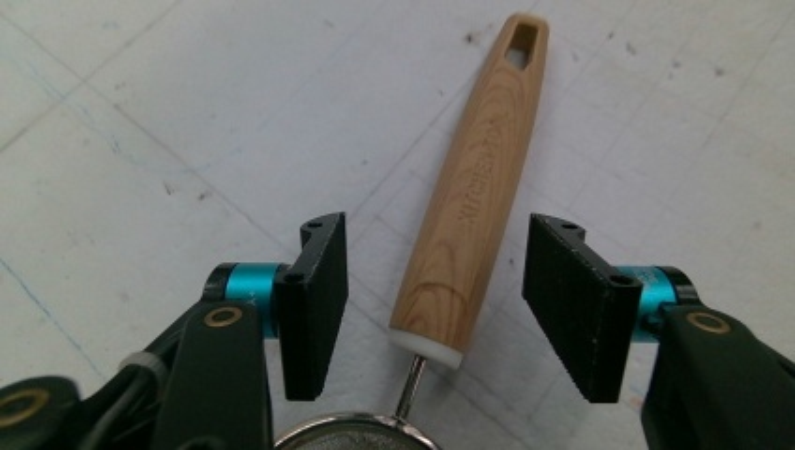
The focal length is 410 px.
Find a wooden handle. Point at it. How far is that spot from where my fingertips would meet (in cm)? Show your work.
Where the fingertips would meet: pixel (432, 252), depth: about 11.4 cm
Wooden handle: pixel (456, 246), depth: about 11.1 cm
Ahead = object depth - fingertip depth = 11.1 - 11.4 = -0.3 cm
Right of the fingertips: about 0.6 cm
Down from the fingertips: about -0.2 cm
Total distance = sqrt(ahead^2 + right^2 + down^2) = sqrt((-0.3)^2 + 0.6^2 + (-0.2)^2) = 0.7 cm
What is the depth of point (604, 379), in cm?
7.3
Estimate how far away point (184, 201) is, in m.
0.14
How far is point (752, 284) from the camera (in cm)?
12.1
